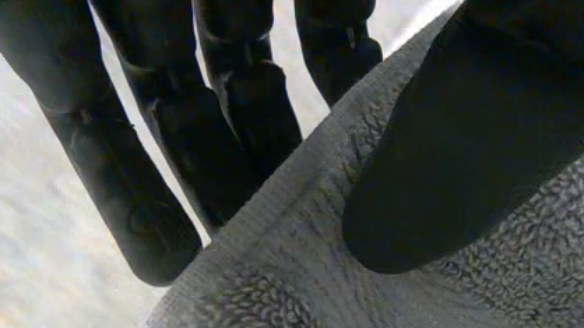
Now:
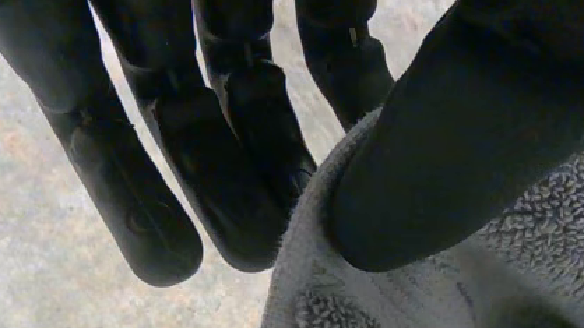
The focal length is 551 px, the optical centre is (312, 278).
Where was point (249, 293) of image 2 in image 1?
[68, 252]
